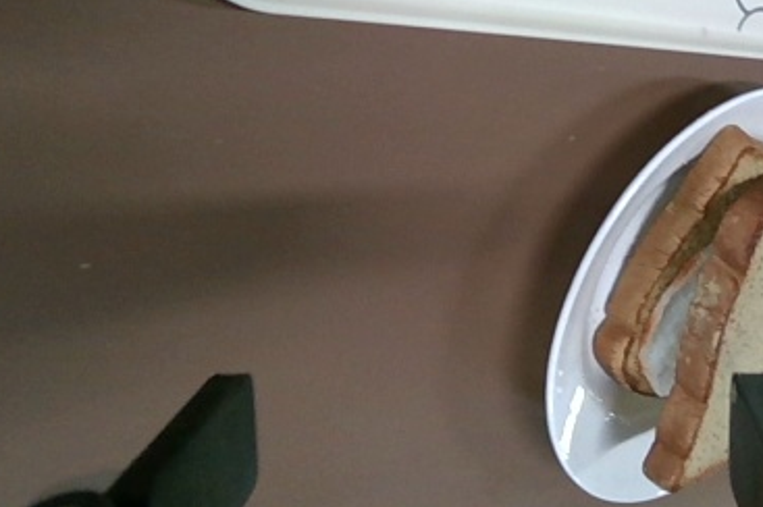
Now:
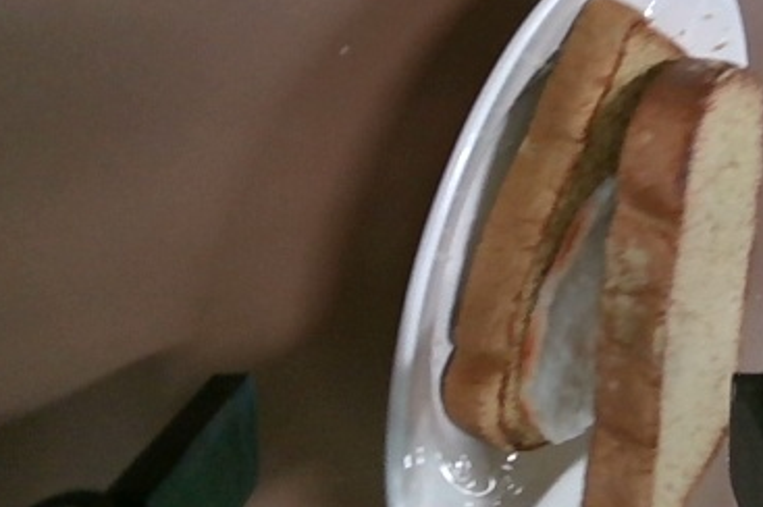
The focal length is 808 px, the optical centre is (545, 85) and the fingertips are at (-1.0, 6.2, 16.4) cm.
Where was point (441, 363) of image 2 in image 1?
[597, 323]
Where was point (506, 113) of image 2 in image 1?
[660, 185]
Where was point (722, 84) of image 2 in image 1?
out of view
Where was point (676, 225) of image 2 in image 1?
[743, 275]
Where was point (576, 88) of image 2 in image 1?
[705, 180]
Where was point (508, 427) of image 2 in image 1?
[628, 372]
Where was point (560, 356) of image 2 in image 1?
[668, 339]
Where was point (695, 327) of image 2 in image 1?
[754, 344]
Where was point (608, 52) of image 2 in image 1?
[726, 163]
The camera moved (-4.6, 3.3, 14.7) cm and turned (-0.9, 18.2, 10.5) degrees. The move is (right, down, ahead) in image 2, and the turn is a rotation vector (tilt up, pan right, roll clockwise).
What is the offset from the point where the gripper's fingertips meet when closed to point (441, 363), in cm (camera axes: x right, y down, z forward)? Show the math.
Match in image 1: (597, 323)
Lens distortion: small
With the camera's turn undone = (597, 323) rotated by (0.9, -18.2, -10.5) degrees = (381, 325)
Disparity in x = 381 - 441 = -60 px
Pixels from centre = 381 - 545 = -164 px
Depth = (focal length × move right - pixels from centre × move ahead) / disparity = (808 × (-4.6) - (-164) × 14.7) / (-60) = (-3716.8 - (-2410.8)) / (-60) = -1306 / (-60) = 21.8 cm
Right of the camera = (x - centre x) × depth / focal length = (441 - 545) × 21.8 / 808 = -2.8 cm
Down from the camera = (y - centre y) × depth / focal length = (363 - 85) × 21.8 / 808 = 7.5 cm
From the fingertips = (right, down, depth) - fingertips = (-2.8, 7.5, 21.8) - (-1.0, 6.2, 16.4) = (-1.8, 1.3, 5.4) cm
If I closed now, would that point be between the fingertips? no
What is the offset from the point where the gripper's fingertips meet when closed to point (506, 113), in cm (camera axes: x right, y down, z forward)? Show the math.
Match in image 1: (660, 185)
Lens distortion: small
With the camera's turn undone = (660, 185) rotated by (0.9, -18.2, -10.5) degrees = (418, 173)
Disparity in x = 418 - 506 = -88 px
Pixels from centre = 418 - 545 = -127 px
Depth = (focal length × move right - pixels from centre × move ahead) / disparity = (808 × (-4.6) - (-127) × 14.7) / (-88) = (-3716.8 - (-1866.9)) / (-88) = -1849.9 / (-88) = 21.0 cm
Right of the camera = (x - centre x) × depth / focal length = (506 - 545) × 21.0 / 808 = -1.0 cm
Down from the camera = (y - centre y) × depth / focal length = (113 - 85) × 21.0 / 808 = 0.7 cm
From the fingertips = (right, down, depth) - fingertips = (-1.0, 0.7, 21.0) - (-1.0, 6.2, 16.4) = (0.0, -5.5, 4.6) cm
If I closed now, would that point be between the fingertips? no
